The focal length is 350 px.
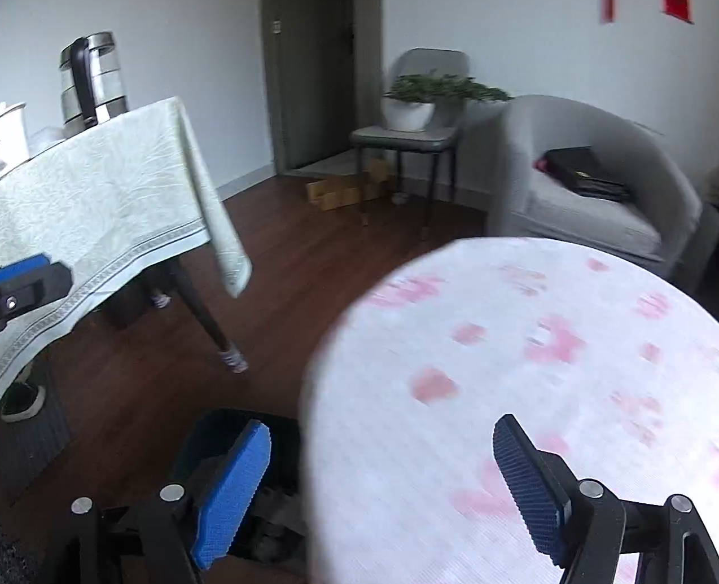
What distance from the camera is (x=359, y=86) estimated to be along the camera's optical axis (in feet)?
8.34

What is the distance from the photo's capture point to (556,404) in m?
0.21

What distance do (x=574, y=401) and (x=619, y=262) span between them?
265 millimetres

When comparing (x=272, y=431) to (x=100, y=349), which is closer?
(x=272, y=431)

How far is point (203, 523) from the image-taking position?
0.197 feet

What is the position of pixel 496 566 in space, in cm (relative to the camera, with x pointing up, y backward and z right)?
(-14.2, -12.8, 7.1)

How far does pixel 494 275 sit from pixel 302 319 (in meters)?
0.83

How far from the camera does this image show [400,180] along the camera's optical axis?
5.902 ft

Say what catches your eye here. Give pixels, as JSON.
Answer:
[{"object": "kettle", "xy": [91, 78]}, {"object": "pale green cloth", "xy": [88, 200]}]

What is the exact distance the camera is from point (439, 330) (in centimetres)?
27.6

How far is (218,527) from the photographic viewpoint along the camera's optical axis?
6.5cm

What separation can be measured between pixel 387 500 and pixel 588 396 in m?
0.17

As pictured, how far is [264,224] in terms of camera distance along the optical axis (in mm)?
1688

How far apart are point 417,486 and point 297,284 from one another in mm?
1111

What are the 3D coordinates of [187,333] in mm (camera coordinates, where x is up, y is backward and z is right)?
(-129, -1067, -586)

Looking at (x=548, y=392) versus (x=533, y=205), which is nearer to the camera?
(x=548, y=392)

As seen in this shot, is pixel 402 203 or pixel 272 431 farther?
pixel 402 203

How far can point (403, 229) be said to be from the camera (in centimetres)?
153.6
